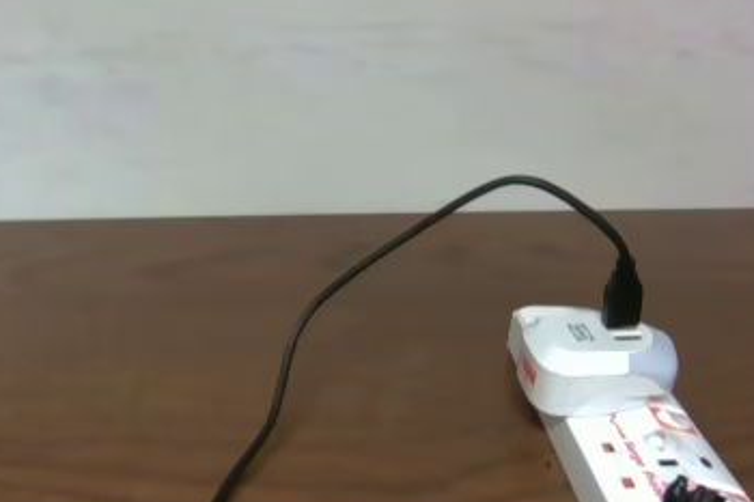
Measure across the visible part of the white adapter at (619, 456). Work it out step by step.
True size ≈ 6.6 cm
Edge pixels: (569, 480), (691, 422)
Size in pixels = sqrt((691 - 569)^2 + (480 - 422)^2) = 135 px
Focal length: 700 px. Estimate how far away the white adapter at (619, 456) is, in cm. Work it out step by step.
Depth = focal length * true size / size in pixels = 700 * 6.6 / 135 = 34.2 cm
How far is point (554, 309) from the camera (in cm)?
35.4
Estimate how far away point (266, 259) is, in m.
0.548
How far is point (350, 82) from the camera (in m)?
0.561
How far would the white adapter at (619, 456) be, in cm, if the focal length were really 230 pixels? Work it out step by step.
Depth = focal length * true size / size in pixels = 230 * 6.6 / 135 = 11.2 cm
